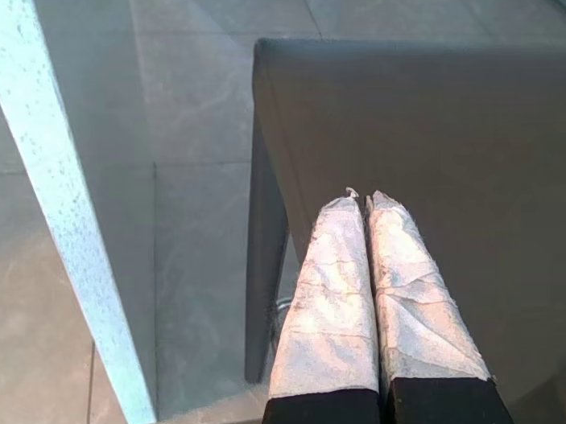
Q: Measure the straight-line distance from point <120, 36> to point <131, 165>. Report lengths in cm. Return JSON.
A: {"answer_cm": 17.6}
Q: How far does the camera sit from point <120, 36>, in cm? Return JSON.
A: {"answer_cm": 74.6}
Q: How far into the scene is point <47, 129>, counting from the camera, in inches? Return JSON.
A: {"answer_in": 15.3}
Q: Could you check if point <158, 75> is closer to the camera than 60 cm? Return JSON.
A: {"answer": false}
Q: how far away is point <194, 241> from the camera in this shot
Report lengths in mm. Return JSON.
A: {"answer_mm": 1047}
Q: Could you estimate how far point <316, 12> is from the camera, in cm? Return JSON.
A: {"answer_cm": 178.9}
